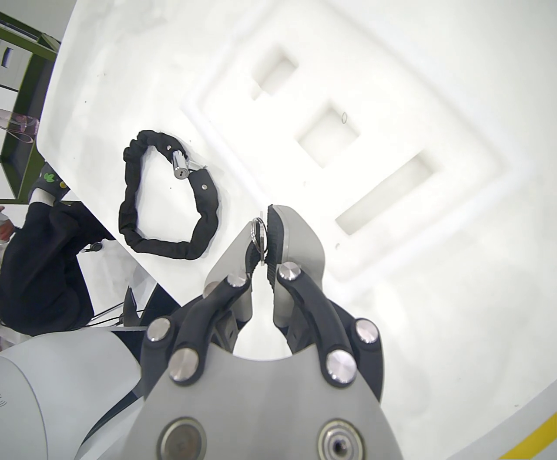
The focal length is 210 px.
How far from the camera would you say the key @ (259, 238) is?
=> I'd say 112 mm.
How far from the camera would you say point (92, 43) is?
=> I'd say 377 mm.
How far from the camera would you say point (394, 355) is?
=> I'd say 231 mm.
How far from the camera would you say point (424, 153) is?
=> I'd say 182 mm.
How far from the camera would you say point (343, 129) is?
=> I'd say 207 mm.
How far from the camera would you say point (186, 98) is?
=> I'd say 255 mm.
